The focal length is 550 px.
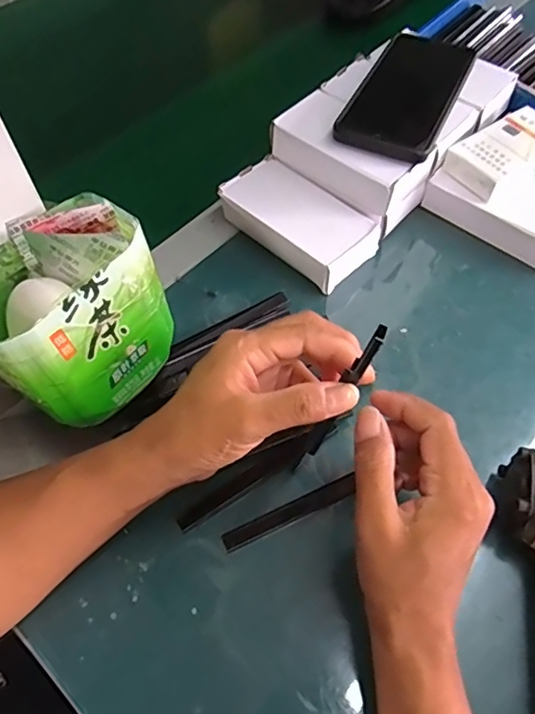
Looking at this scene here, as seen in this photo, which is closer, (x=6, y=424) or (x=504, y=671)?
(x=504, y=671)

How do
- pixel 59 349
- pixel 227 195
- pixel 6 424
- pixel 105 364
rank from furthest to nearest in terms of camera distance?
pixel 227 195 > pixel 6 424 > pixel 105 364 > pixel 59 349

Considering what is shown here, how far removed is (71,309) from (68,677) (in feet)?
0.660

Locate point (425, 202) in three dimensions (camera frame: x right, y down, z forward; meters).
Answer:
(0.137, -0.134, 0.475)

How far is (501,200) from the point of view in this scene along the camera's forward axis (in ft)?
1.467

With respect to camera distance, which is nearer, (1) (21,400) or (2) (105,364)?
(2) (105,364)

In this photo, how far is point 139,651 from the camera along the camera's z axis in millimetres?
306

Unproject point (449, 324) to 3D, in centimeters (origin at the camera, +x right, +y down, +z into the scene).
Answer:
(14.0, -2.5, 42.2)

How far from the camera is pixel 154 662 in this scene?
11.95 inches

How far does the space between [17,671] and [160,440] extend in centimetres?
27.4

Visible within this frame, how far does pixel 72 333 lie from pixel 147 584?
0.156 metres

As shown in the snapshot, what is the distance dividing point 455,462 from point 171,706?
0.651 feet

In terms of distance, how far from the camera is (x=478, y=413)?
0.381 m

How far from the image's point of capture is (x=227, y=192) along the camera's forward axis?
1.512ft

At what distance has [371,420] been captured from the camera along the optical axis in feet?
0.913

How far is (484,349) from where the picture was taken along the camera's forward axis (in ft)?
1.343

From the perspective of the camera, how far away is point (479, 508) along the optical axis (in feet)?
0.848

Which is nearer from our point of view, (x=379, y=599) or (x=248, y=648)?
(x=379, y=599)

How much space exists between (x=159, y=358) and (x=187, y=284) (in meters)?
0.115

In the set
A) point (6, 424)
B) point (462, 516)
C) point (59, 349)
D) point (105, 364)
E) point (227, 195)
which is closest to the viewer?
point (462, 516)

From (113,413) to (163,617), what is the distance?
124mm

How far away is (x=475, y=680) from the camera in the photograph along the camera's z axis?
0.309m

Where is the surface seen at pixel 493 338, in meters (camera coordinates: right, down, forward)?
(0.171, -0.014, 0.415)
